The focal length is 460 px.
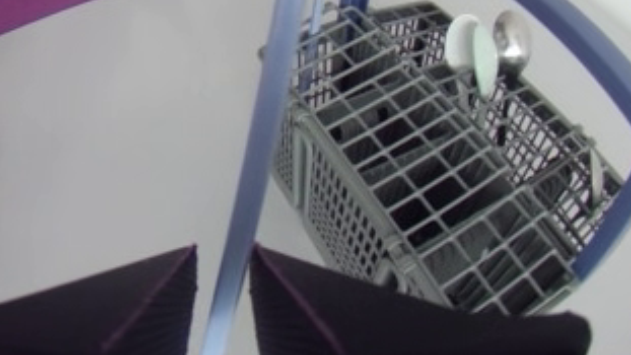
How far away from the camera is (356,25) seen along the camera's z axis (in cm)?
28.5

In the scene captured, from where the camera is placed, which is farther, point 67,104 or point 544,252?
point 67,104

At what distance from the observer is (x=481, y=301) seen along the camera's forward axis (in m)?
0.19

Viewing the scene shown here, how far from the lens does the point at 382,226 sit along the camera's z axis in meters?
0.21

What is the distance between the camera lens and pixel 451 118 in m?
0.25

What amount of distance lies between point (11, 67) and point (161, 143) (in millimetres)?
248

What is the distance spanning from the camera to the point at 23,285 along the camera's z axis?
29.5 cm

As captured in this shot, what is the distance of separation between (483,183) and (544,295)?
63 mm

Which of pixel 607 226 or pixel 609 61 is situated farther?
pixel 607 226

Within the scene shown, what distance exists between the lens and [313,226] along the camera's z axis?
32.1 centimetres

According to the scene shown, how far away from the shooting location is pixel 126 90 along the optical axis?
42.9 cm

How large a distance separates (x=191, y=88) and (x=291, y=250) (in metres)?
0.20

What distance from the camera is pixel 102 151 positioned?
37.9cm

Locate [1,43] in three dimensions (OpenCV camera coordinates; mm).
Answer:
(-401, -169, 476)

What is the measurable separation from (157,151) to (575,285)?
0.33m

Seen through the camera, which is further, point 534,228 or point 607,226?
point 534,228

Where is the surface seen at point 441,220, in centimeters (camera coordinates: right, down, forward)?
(5.9, 2.0, 20.9)
